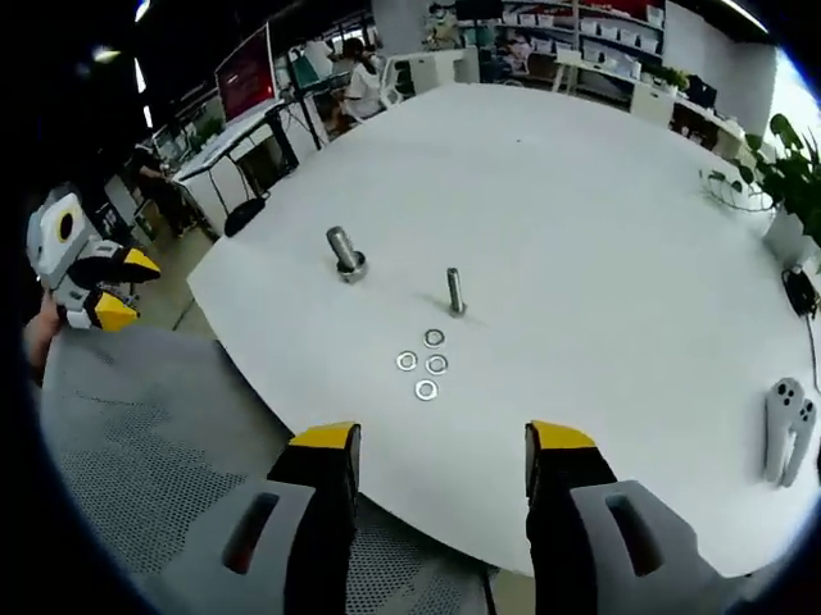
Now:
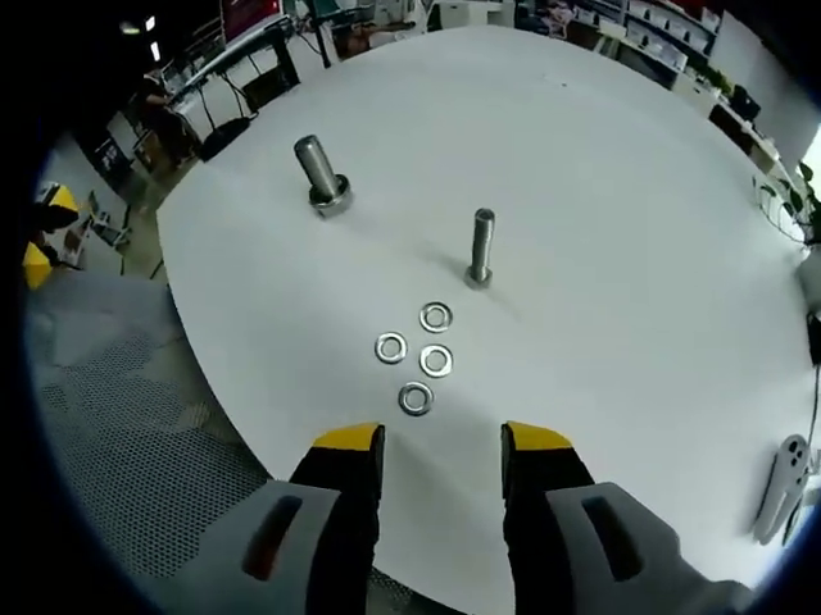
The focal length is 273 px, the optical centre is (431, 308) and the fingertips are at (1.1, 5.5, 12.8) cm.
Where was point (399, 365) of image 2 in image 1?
[412, 371]
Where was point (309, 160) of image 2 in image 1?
[338, 245]
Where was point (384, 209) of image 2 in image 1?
[391, 269]
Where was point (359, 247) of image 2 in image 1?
[377, 300]
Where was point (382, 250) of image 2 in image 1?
[393, 300]
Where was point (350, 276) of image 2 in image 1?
[373, 320]
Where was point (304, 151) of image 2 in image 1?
[333, 238]
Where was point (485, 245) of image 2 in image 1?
[457, 289]
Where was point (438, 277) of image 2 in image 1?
[432, 313]
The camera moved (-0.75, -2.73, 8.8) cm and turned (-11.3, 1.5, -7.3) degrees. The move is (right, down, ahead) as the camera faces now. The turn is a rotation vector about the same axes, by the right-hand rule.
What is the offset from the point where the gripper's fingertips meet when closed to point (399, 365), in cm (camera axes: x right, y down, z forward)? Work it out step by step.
In image 1: (412, 371)
Lens distortion: small
Corrected for the turn = (412, 371) rotated by (11.3, -1.5, 7.3) degrees = (401, 313)
Shift in y = 313 - 365 = -52 px
Pixels from centre = 313 - 308 = 5 px
Depth = (focal length * move down - pixels from centre * move ahead) / shift = (273 * (-2.73) - 5 * 8.8) / (-52) = (-745.29 - 44) / (-52) = -789.29 / (-52) = 15.2 cm
Right of the camera = (x - centre x) * depth / focal length = (399 - 431) * 15.2 / 273 = -1.8 cm
Down from the camera = (y - centre y) * depth / focal length = (365 - 308) * 15.2 / 273 = 3.2 cm
Offset = (right, down, depth) - fingertips = (-1.8, 3.2, 15.2) - (1.1, 5.5, 12.8) = (-2.9, -2.3, 2.4) cm
Between the fingers? no
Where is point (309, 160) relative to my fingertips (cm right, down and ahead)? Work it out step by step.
In image 1: (338, 245)
Lens distortion: too large to triangulate
Estimated depth ~ 15.4 cm
Right of the camera ~ -8.4 cm
Down from the camera ~ -10.2 cm
Offset = (right, down, depth) - fingertips = (-8.4, -10.2, 15.4) - (1.1, 5.5, 12.8) = (-9.5, -15.7, 2.6) cm
Between the fingers? no
